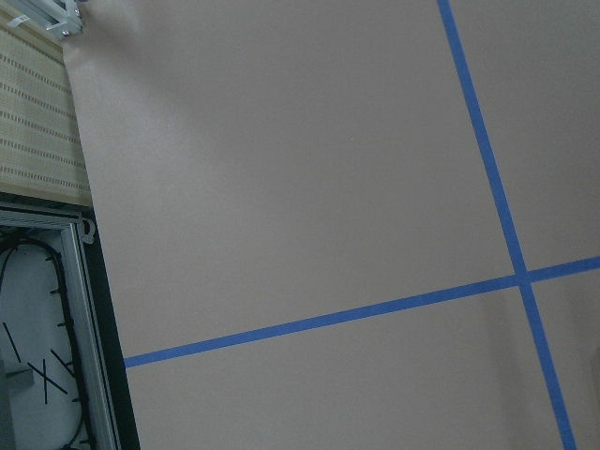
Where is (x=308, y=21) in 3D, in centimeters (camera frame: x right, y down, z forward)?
(0.8, -20.6, 43.4)

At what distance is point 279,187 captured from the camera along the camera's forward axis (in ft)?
1.408

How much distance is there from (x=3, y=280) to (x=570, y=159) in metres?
1.480

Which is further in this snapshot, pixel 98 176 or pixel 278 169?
pixel 98 176

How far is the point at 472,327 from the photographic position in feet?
1.263

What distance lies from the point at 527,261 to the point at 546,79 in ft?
0.532

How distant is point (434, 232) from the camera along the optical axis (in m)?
0.397

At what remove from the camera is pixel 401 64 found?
41.2cm

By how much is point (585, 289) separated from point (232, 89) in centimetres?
37.4

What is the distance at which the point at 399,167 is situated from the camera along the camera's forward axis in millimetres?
407

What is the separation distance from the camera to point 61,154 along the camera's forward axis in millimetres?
1208

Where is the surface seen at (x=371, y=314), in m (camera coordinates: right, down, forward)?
(0.066, 0.080, 0.404)

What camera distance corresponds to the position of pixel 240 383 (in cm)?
42.4

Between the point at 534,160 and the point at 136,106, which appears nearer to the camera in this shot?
the point at 534,160

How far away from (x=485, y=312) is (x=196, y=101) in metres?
0.347

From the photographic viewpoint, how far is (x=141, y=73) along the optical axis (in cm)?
46.8

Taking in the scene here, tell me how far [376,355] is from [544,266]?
166 millimetres

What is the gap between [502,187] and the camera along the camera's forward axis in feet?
1.269

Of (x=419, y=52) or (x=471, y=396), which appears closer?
(x=471, y=396)

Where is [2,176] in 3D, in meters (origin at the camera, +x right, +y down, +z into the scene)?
(-0.712, -0.122, 1.037)

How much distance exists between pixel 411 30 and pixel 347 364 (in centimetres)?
32.0
